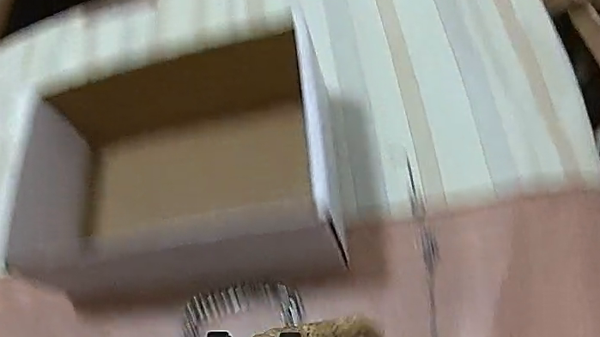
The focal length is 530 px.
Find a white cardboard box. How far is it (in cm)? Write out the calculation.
Pixel: (181, 174)
Edge pixels: (150, 63), (182, 294)
Span in the image = sqrt((182 - 150)^2 + (294 - 63)^2) = 233 px
Real span ≈ 14.2 cm
Depth = focal length * real span / span in the image = 530 * 14.2 / 233 = 32.3 cm
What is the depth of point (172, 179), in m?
0.34
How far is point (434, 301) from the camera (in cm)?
25.7
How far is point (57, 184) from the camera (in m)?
0.33
